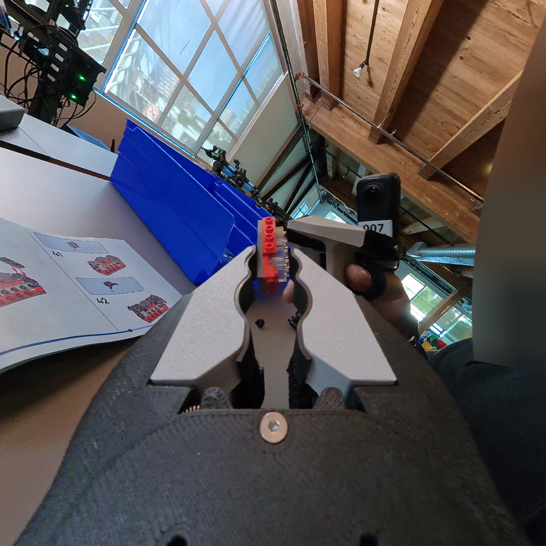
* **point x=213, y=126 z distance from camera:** 363.5 centimetres.
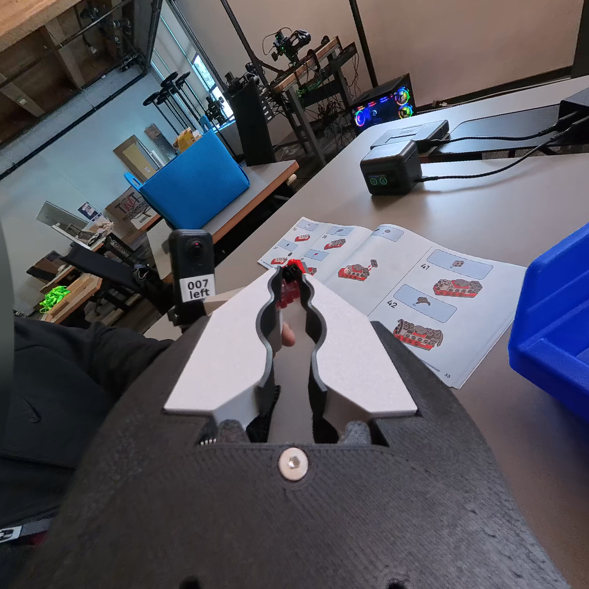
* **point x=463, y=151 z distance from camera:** 36.8 centimetres.
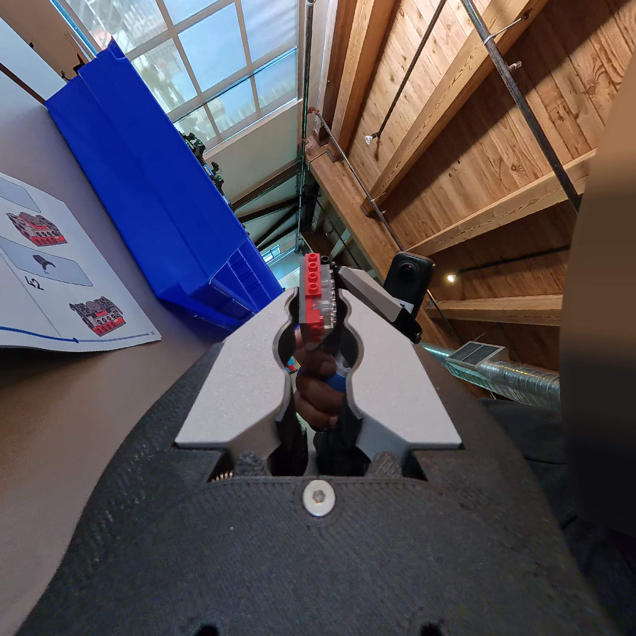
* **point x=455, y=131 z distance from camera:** 285.4 centimetres.
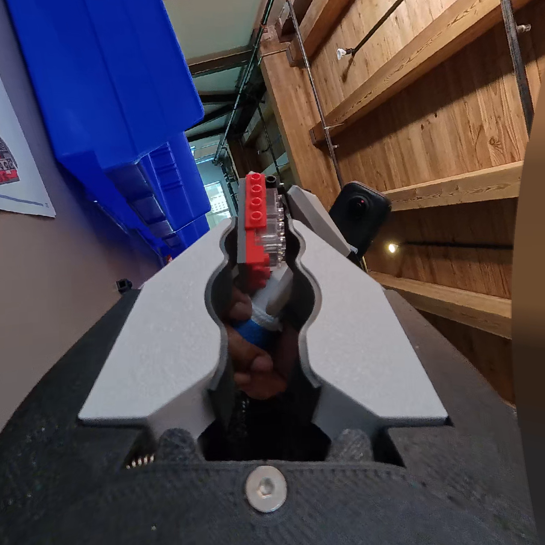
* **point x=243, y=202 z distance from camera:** 13.4 centimetres.
